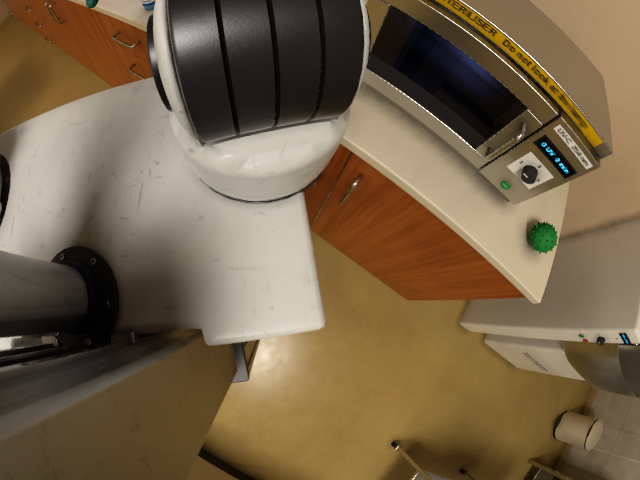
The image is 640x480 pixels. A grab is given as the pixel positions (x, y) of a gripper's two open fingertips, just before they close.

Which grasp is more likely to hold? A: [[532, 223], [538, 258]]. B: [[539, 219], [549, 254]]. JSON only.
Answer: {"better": "B", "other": "slips"}

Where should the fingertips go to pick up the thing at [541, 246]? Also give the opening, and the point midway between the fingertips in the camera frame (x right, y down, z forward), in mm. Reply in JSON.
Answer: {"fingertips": [[539, 219], [547, 256]], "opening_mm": 88, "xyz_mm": [512, -4, 531]}

